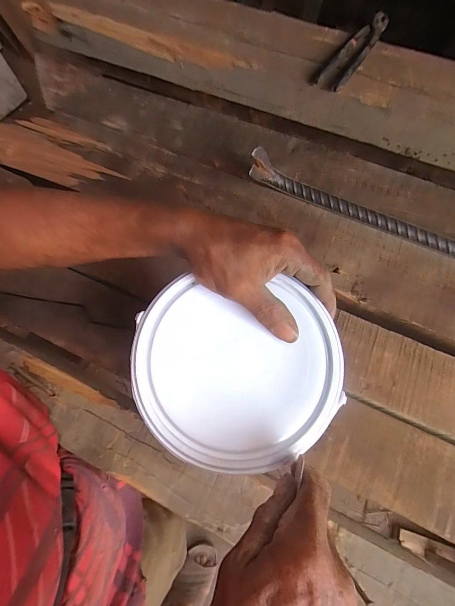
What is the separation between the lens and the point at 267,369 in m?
0.27

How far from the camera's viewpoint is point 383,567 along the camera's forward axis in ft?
1.13

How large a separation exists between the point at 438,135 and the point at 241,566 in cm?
60.7

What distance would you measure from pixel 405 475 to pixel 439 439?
0.07 metres

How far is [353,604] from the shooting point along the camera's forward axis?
6.59 inches

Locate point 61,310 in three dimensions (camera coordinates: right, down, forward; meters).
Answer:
(-0.261, 0.012, 0.477)

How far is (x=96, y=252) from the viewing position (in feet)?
0.98

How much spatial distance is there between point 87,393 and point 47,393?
0.164ft

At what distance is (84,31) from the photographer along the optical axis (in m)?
0.53

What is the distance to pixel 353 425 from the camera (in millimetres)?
424

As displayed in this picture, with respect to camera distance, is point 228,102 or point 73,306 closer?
point 73,306

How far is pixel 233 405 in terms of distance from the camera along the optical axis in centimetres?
25.8

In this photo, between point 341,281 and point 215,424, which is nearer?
point 215,424

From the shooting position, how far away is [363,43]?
512 mm

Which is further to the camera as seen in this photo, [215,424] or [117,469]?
[117,469]

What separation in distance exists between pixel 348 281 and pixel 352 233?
89 millimetres

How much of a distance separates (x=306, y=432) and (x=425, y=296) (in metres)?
0.36

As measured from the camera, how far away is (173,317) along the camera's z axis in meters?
0.28

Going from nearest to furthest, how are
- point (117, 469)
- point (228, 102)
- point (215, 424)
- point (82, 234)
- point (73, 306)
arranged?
point (215, 424), point (82, 234), point (117, 469), point (73, 306), point (228, 102)

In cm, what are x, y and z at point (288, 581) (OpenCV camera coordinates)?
(3.1, 14.2, 16.0)

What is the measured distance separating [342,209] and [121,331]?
418 mm

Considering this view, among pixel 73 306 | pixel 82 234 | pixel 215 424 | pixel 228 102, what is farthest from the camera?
pixel 228 102

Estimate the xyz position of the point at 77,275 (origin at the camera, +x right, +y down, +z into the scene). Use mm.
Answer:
(-244, -44, 494)
